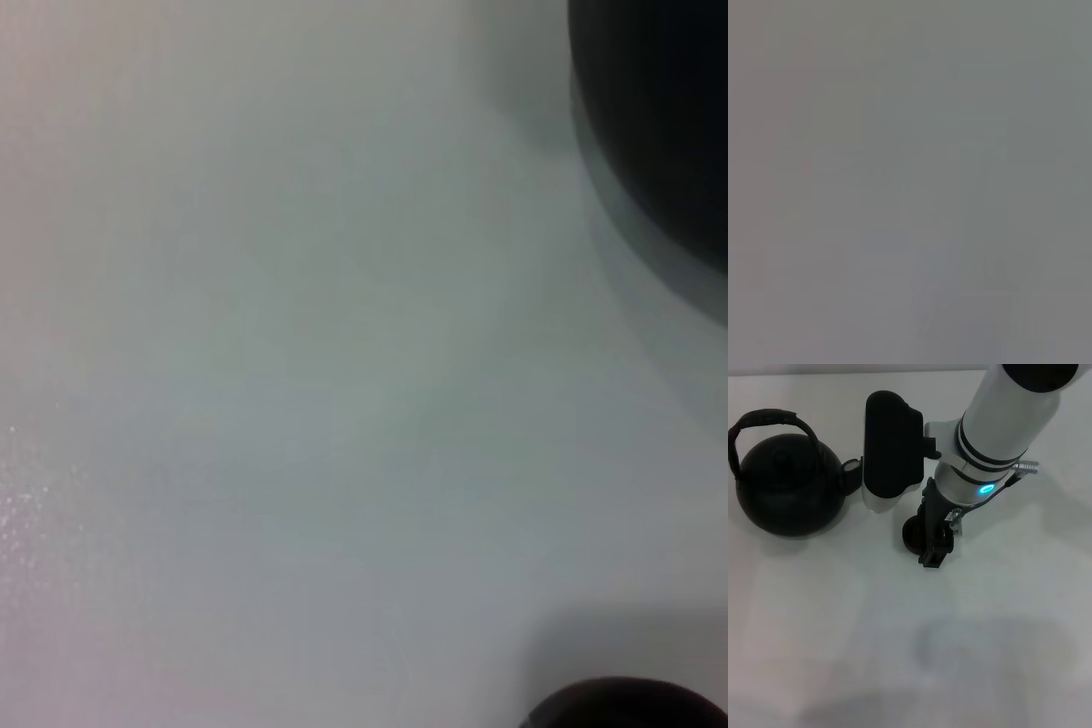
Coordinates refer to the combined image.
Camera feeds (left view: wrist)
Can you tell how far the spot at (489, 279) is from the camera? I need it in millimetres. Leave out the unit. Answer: 222
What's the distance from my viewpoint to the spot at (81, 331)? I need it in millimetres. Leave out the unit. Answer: 207
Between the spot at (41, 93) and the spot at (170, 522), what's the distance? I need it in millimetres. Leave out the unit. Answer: 104
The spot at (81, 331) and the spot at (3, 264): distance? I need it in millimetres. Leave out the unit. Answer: 23
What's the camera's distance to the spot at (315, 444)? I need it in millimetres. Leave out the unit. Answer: 207
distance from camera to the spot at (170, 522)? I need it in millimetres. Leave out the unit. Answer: 200
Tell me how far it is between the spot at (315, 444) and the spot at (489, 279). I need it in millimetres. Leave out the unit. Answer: 58
